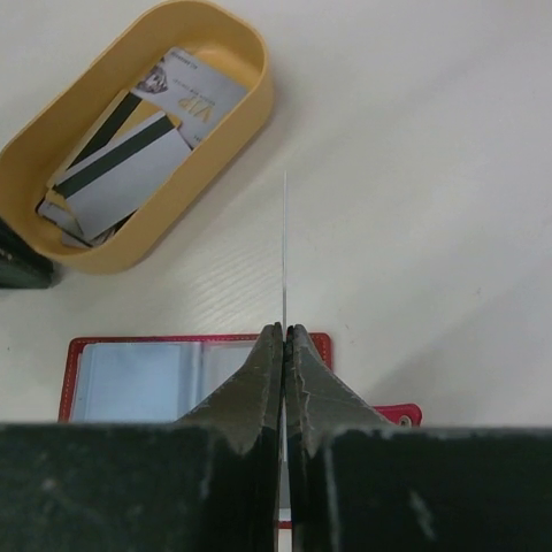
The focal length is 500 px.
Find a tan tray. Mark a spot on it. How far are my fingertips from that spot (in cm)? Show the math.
Where the fingertips would meet: at (284, 333), depth ≈ 15.0 cm
Tan tray: at (189, 23), depth ≈ 34.0 cm
Forward = object depth - fingertip depth = 34.0 - 15.0 = 19.0 cm
Right of the fingertips ≈ -6.7 cm
Down from the fingertips ≈ -19.1 cm
Straight-line distance = sqrt(forward^2 + right^2 + down^2) = sqrt(19.0^2 + (-6.7)^2 + (-19.1)^2) = 27.8 cm
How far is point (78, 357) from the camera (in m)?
0.297
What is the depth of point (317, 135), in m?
0.332
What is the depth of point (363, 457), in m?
0.033
